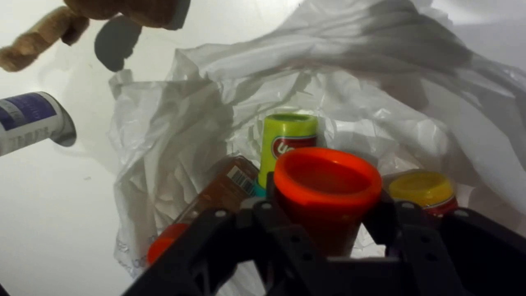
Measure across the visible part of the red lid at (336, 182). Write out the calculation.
Actual span ≈ 5.1 cm
Edge pixels: (274, 170), (380, 192)
Span in the image = √((380 − 274)² + (192 − 170)²) = 108 px
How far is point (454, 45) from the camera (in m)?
0.187
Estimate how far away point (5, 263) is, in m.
0.469
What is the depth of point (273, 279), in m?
0.101
